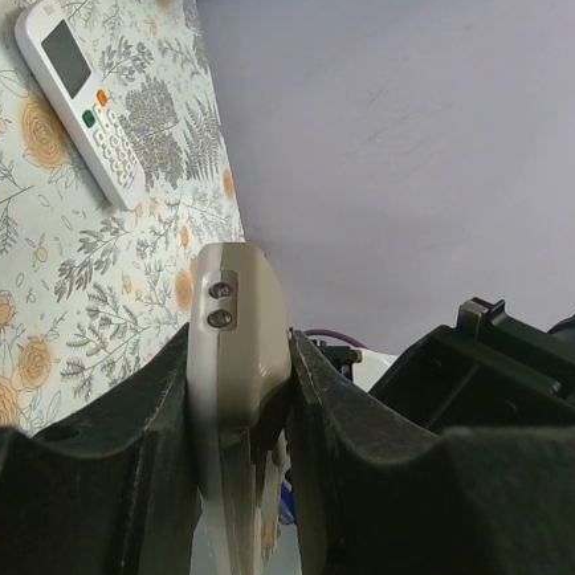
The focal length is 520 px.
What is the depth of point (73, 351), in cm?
33.1
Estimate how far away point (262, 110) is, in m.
0.702
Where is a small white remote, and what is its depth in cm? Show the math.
Position in the image: (47, 44)
Endpoints: (29, 6), (134, 206)
Apparent span = √((134 - 29)² + (206 - 6)²) = 226 px
Real span ≈ 14.2 cm
Distance from the camera = focal length · real span / apparent span = 520 · 14.2 / 226 = 32.7 cm
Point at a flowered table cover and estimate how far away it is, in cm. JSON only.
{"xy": [0, 300], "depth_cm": 27.5}
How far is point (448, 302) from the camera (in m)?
0.745
